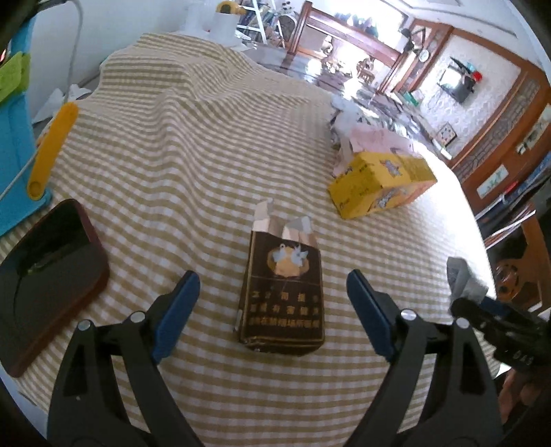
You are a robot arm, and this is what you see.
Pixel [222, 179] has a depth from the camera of 6.9in.
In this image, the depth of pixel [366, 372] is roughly 4.7in.
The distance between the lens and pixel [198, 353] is 3.9in.
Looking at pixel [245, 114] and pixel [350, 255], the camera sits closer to pixel [350, 255].
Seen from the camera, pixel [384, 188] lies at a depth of 5.9in.
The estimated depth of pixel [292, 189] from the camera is 7.5in.
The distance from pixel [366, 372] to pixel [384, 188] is 5.8in.
